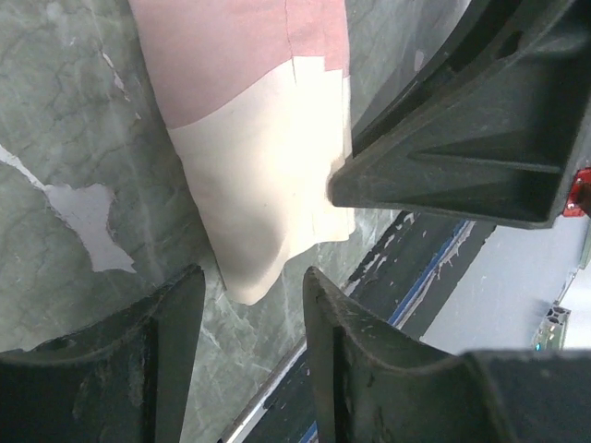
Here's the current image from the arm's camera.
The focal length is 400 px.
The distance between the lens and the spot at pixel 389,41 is 7.5 in.
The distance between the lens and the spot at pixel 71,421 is 2.3 in.
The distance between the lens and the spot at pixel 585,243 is 28.0 in.
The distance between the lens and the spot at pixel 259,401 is 7.9 in.
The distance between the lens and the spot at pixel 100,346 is 2.8 in.
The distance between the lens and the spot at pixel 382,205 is 6.4 in.
